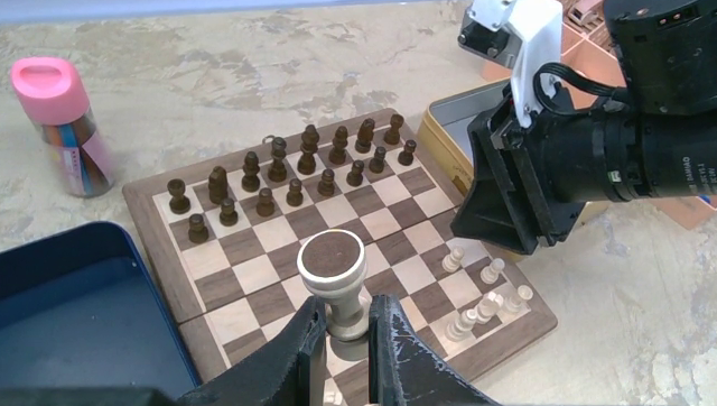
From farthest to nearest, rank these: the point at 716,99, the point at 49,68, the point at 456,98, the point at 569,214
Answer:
the point at 456,98, the point at 49,68, the point at 569,214, the point at 716,99

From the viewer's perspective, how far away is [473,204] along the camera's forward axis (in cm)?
34.5

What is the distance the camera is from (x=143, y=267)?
35.2 cm

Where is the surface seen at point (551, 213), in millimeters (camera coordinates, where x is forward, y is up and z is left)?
(292, -7, -120)

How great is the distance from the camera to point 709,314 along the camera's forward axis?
482 millimetres

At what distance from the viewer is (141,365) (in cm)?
36.1

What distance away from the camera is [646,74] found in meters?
0.211

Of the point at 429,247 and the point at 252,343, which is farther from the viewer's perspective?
the point at 429,247

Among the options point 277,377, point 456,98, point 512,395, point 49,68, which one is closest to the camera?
point 277,377

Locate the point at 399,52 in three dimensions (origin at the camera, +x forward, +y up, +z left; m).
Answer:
(0.645, 0.199, -0.055)

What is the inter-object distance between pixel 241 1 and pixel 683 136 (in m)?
0.580

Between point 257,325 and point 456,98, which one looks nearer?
point 257,325

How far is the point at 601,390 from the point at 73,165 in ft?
1.615

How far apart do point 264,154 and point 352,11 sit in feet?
1.021

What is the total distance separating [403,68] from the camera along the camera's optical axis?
0.627 m

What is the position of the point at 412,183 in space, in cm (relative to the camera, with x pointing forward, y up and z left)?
(48.2, 1.9, -5.5)

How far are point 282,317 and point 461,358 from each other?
0.147 m

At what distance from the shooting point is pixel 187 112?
52.0cm

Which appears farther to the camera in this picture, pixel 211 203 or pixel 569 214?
pixel 211 203

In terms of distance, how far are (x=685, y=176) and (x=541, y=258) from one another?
0.263 metres

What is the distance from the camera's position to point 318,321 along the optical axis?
11.8 cm

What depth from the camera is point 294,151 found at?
48.1cm

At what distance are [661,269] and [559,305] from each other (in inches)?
5.77
